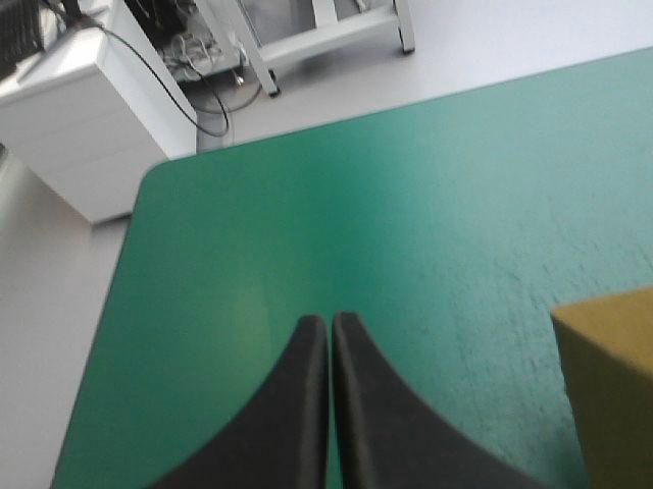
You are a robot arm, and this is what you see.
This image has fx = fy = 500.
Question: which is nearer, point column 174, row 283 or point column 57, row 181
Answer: point column 174, row 283

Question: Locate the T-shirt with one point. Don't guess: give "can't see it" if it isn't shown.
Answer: can't see it

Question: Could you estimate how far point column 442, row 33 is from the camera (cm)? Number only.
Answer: 189.1

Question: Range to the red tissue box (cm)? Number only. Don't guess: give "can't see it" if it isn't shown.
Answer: can't see it

